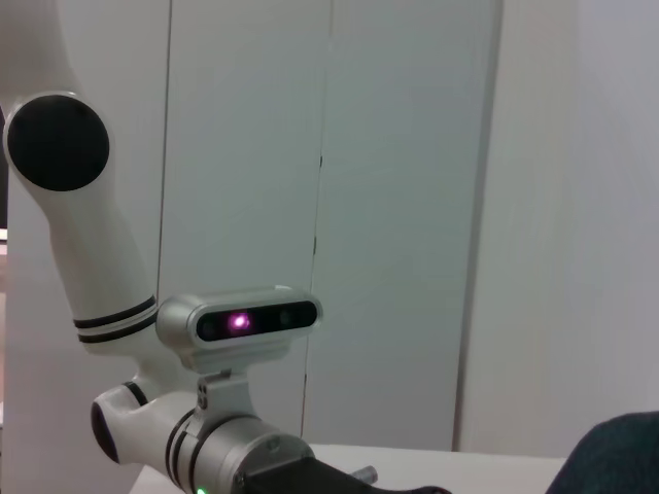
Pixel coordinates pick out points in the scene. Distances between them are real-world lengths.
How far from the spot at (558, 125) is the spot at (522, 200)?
0.16 m

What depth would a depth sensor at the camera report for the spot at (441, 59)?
1.30 m

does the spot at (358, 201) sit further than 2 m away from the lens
No

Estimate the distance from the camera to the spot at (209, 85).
1.29 m

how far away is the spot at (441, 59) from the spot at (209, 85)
0.48 m

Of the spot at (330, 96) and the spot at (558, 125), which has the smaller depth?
The spot at (558, 125)

